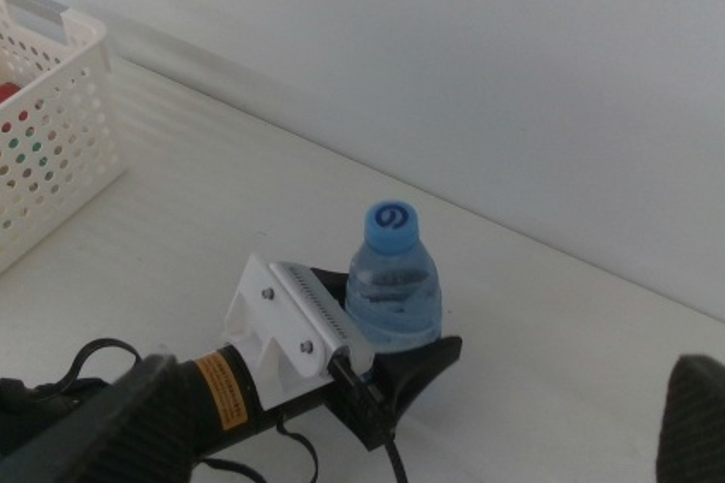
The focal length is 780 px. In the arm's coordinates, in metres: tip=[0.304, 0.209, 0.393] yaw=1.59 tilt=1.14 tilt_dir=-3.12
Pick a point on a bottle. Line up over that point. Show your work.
Bottle: pixel (392, 289)
Spot straight below the gripper: below the picture
Error right in the picture ~ -0.003 m
Error up in the picture ~ 0.223 m
Picture right, in the arm's axes = (cos(yaw), sin(yaw)) = (cos(1.59), sin(1.59)) = (-0.019, 1.000)
Picture up, in the arm's axes = (-sin(yaw), cos(yaw)) = (-1.000, -0.019)
Move = error right * picture right + error up * picture up = -0.003 * (-0.019, 1.000) + 0.223 * (-1.000, -0.019) = (-0.223, -0.007) m
Target = tip + move = (0.304, 0.209) + (-0.223, -0.007) = (0.081, 0.202) m
Distance to move = sqrt((-0.223)**2 + (-0.007)**2) = 0.223 m
Lined up before the move (within 0.02 m)? 0.223 >= 0.02, so no
